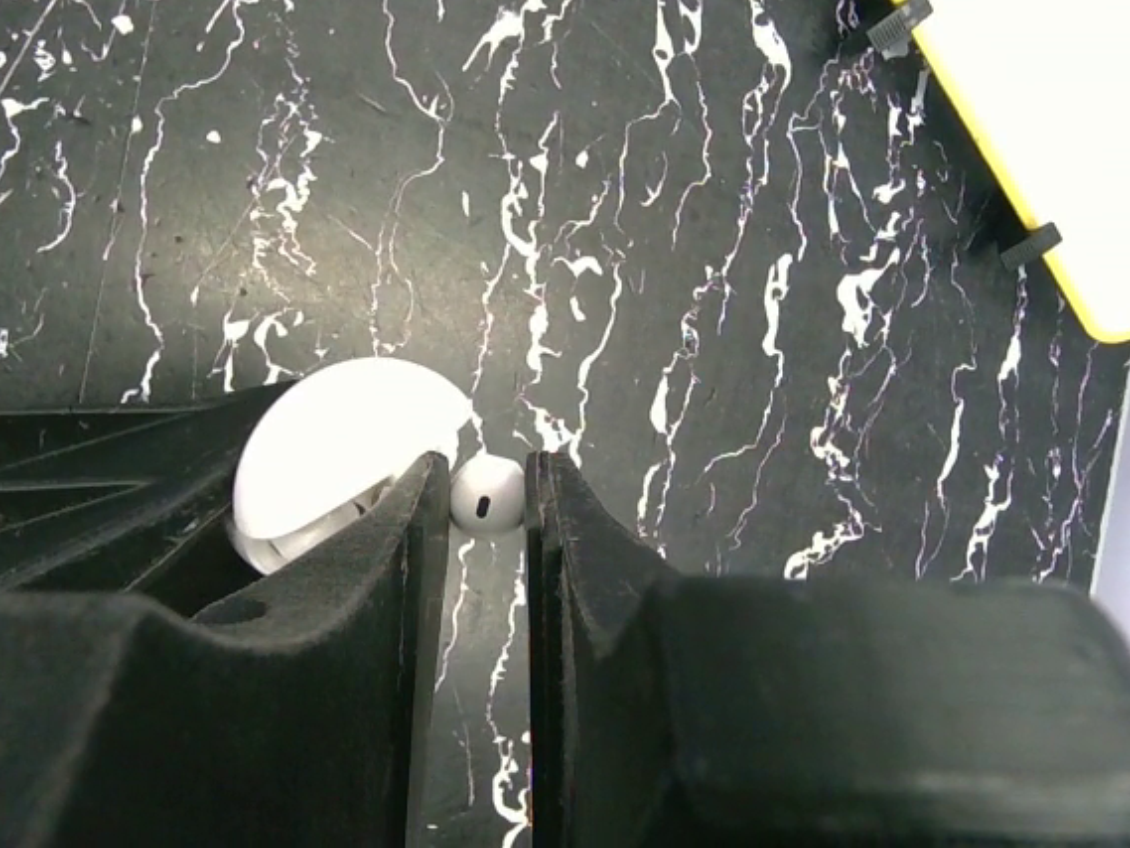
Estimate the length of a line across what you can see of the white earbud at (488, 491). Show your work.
Physical size ~ 1.5 cm
Edge pixels: (488, 455), (488, 537)
Size in the image = 537 - 455 = 82 px
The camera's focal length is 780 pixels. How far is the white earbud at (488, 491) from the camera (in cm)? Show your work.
Depth = focal length * physical size / size in the image = 780 * 1.5 / 82 = 14.3 cm
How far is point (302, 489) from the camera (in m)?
0.130
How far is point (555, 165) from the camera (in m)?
0.350
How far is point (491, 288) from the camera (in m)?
0.343
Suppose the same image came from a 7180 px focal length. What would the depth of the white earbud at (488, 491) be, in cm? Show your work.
Depth = focal length * physical size / size in the image = 7180 * 1.5 / 82 = 131.3 cm
